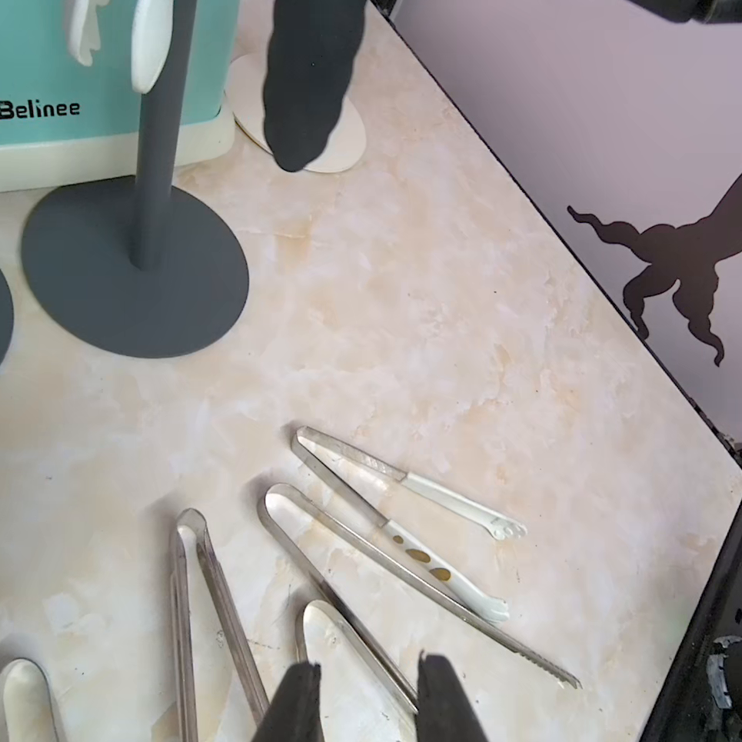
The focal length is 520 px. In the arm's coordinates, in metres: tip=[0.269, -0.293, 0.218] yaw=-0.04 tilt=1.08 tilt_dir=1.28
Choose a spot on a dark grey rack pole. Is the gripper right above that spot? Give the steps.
Dark grey rack pole: at (161, 111)
Going straight down, the gripper lands at: (191, 719)
Error right in the picture ≈ -0.073 m
Error up in the picture ≈ 0.235 m
Picture right, in the arm's axes = (cos(yaw), sin(yaw)) = (cos(-0.04), sin(-0.04)) = (0.999, -0.040)
Picture up, in the arm's axes = (-sin(yaw), cos(yaw)) = (0.040, 0.999)
Move = error right × picture right + error up × picture up = -0.073 × (0.999, -0.040) + 0.235 × (0.040, 0.999) = (-0.064, 0.238) m
Goal = tip + move = (0.269, -0.293) + (-0.064, 0.238) = (0.205, -0.055) m
Length of the move = √((-0.064)² + 0.238²) = 0.246 m
Lined up (within 0.02 m)? 0.246 ≥ 0.02, so no
